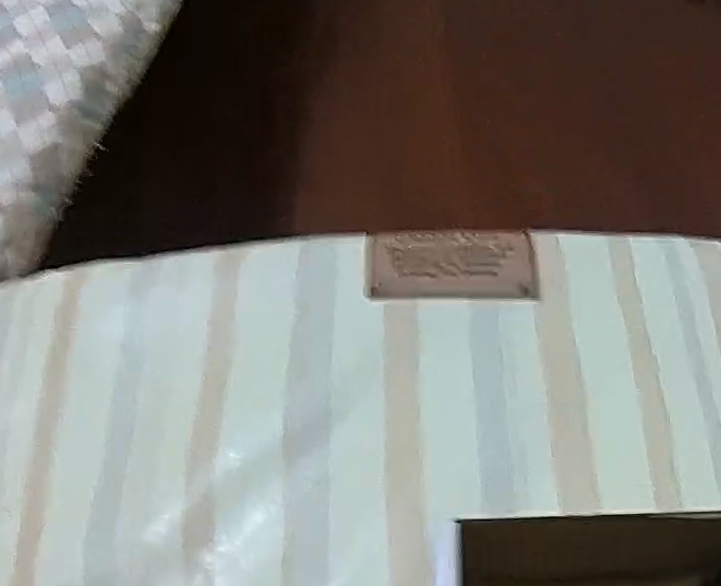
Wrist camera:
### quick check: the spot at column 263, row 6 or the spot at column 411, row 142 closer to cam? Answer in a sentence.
The nearer to the camera, of the spot at column 263, row 6 and the spot at column 411, row 142, is the spot at column 411, row 142.

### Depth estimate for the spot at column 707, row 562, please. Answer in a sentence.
Relative to the camera, the spot at column 707, row 562 sits at a depth of 17.8 centimeters.

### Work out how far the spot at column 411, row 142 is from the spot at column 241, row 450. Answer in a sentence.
The 3D distance between the spot at column 411, row 142 and the spot at column 241, row 450 comes to 82.4 centimeters.

